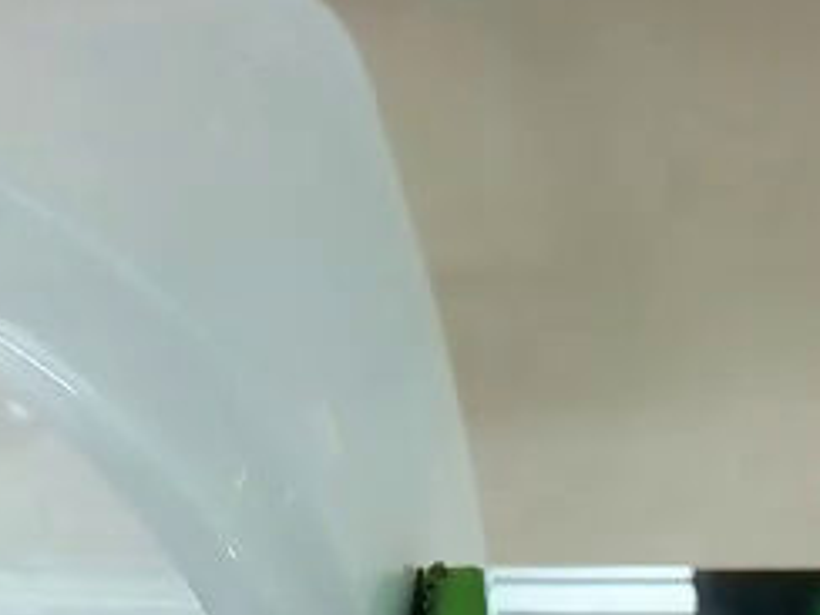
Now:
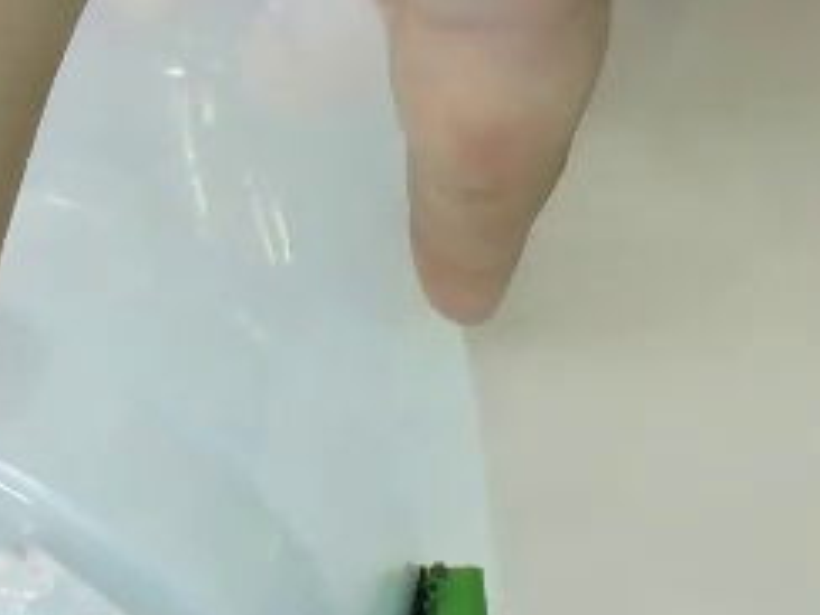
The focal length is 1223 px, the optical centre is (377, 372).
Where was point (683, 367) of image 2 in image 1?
[531, 3]
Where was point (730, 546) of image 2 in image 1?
[634, 269]
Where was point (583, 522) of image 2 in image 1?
[448, 256]
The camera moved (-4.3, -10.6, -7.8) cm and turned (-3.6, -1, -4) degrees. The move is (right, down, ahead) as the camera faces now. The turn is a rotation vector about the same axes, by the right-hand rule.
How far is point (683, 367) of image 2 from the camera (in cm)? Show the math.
Same point in image 1: (531, 3)
Lens distortion: too large to triangulate
Depth ≈ 36.5 cm
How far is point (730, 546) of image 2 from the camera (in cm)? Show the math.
Same point in image 1: (634, 269)
Lens distortion: too large to triangulate
Depth ≈ 41.4 cm
